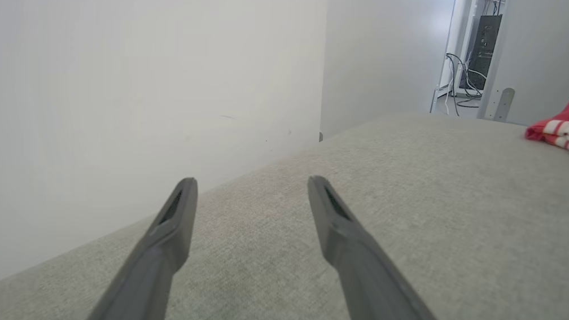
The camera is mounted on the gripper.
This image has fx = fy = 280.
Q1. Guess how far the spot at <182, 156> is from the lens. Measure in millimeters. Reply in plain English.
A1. The estimated depth of the spot at <182, 156> from the camera is 384 millimeters.

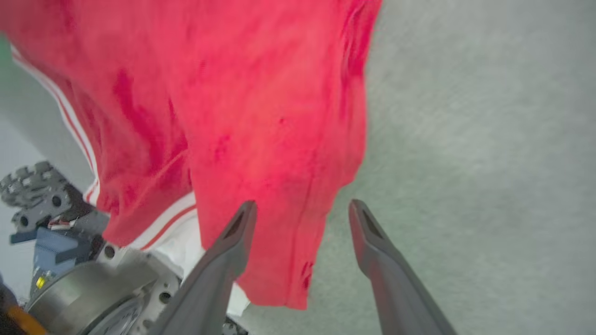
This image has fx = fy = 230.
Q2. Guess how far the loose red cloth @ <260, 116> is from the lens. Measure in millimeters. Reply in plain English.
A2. The estimated depth of the loose red cloth @ <260, 116> from the camera is 158 millimeters.

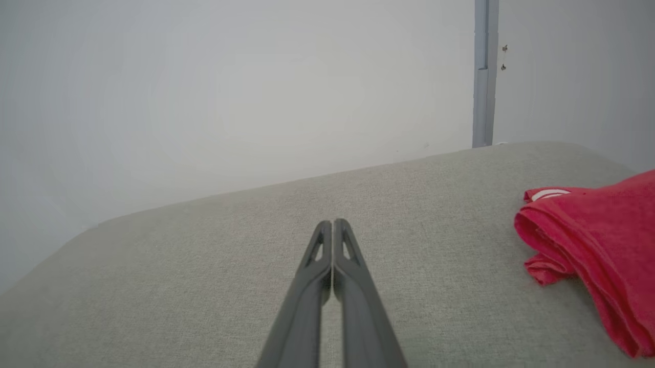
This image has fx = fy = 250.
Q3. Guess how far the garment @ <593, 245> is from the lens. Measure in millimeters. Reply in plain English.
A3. The estimated depth of the garment @ <593, 245> from the camera is 168 millimeters.

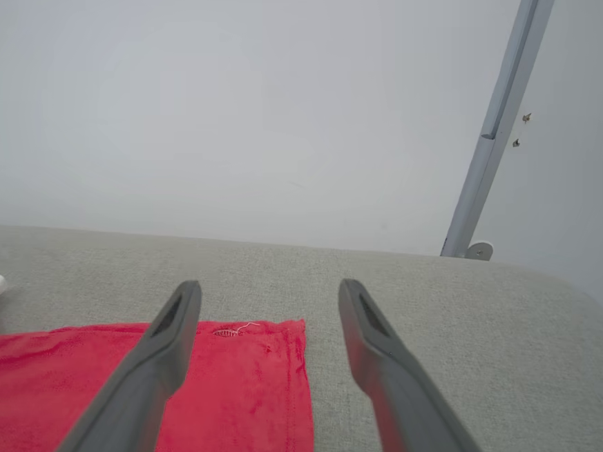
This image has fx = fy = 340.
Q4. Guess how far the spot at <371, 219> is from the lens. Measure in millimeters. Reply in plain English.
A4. The estimated depth of the spot at <371, 219> from the camera is 591 millimeters.

